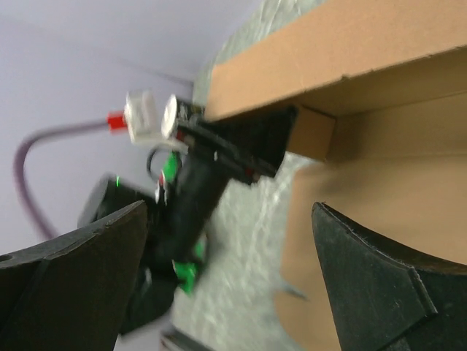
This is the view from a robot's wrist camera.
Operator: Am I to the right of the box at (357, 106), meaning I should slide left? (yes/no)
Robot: No
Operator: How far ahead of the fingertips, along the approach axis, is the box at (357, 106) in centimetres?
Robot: Around 18.6 cm to go.
